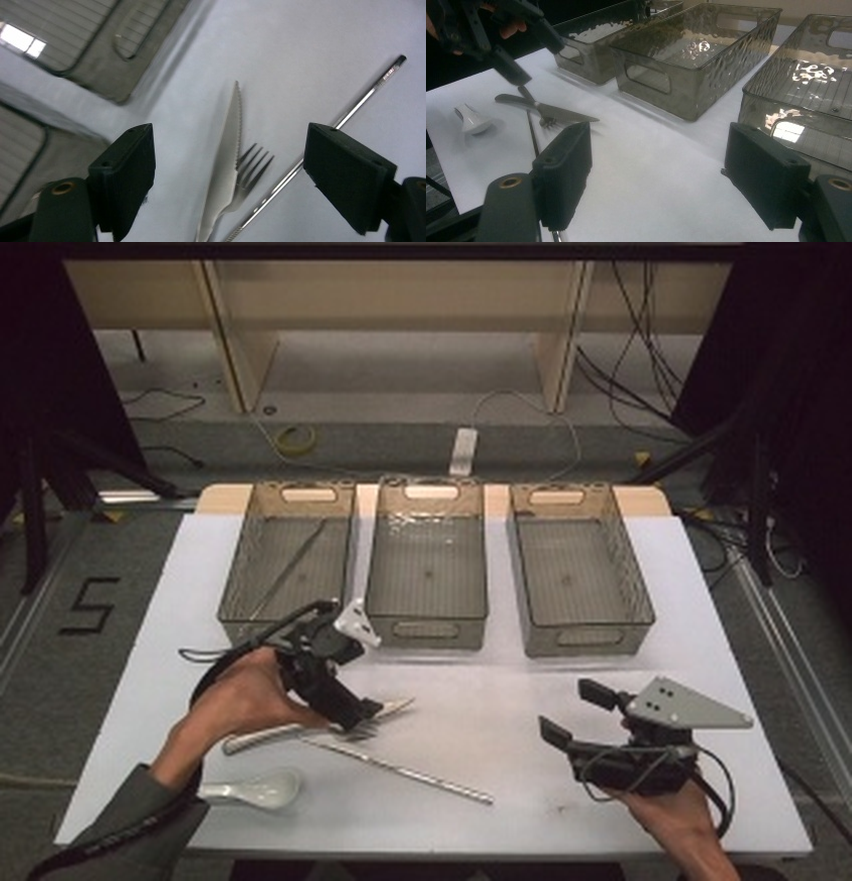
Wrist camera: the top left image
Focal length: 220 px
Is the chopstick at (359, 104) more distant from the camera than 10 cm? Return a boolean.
True
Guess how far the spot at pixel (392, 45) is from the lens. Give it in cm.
19.6
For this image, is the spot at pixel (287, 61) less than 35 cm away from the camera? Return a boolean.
True
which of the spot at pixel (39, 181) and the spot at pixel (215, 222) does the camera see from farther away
spot at pixel (215, 222)
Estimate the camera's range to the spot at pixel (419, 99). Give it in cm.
18.5
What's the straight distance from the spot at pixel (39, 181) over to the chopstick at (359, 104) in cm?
24.3
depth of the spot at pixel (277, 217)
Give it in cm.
17.6
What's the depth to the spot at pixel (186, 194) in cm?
18.4
